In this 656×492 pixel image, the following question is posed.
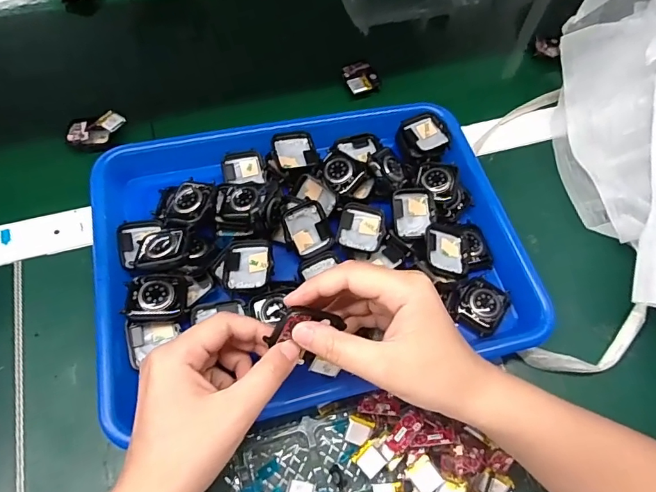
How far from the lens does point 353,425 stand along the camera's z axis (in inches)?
12.76

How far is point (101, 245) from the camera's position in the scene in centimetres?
34.4

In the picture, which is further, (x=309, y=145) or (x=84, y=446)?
(x=309, y=145)

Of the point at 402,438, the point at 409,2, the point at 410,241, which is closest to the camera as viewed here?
the point at 402,438

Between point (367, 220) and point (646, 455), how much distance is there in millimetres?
244

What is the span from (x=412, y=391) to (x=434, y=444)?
0.233 feet

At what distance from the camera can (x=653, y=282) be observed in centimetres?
34.6

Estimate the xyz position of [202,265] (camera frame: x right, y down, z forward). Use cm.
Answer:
(-9.6, 1.5, 35.0)

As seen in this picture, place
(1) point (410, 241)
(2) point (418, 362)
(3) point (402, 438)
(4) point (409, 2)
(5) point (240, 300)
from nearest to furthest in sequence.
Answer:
(2) point (418, 362) → (3) point (402, 438) → (5) point (240, 300) → (1) point (410, 241) → (4) point (409, 2)

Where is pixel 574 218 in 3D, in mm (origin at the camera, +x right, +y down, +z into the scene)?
(234, -26, 435)

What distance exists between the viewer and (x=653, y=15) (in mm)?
401

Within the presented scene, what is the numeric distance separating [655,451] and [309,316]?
9.06 inches

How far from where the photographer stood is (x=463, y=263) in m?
0.37

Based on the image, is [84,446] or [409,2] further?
[409,2]

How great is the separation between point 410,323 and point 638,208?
26.3 cm

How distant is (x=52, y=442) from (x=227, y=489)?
0.423 feet

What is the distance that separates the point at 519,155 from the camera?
1.543 ft

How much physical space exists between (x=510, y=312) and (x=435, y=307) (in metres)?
0.14

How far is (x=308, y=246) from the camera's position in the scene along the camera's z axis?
37.4 centimetres

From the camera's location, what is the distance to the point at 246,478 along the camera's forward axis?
31.2cm

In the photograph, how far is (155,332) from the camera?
0.34 metres

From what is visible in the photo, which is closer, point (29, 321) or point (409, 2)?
point (29, 321)

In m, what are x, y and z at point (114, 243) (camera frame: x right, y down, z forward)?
(-0.164, -0.002, 0.353)
